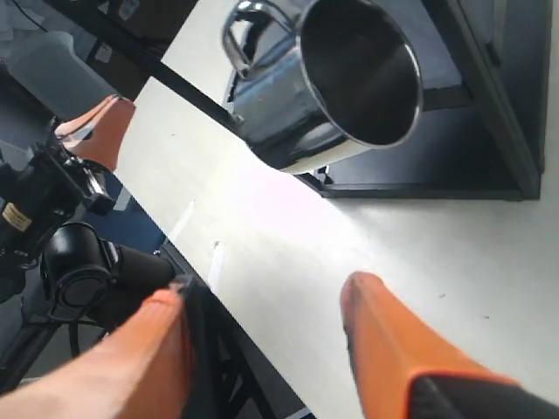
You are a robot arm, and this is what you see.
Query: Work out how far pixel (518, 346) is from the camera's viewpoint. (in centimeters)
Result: 34.5 centimetres.
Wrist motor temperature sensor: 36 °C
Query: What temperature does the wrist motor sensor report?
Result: 36 °C
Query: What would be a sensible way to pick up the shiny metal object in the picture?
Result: Grip it gently by its handle.
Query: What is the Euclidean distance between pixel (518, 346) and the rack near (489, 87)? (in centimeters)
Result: 21.6 centimetres.
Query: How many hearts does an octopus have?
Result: An octopus has three hearts.
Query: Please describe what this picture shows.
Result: A shiny metal mug is tilted against a black metal frame on a pale tabletop, with orange gripper fingers in the foreground and another robotic arm at the left.
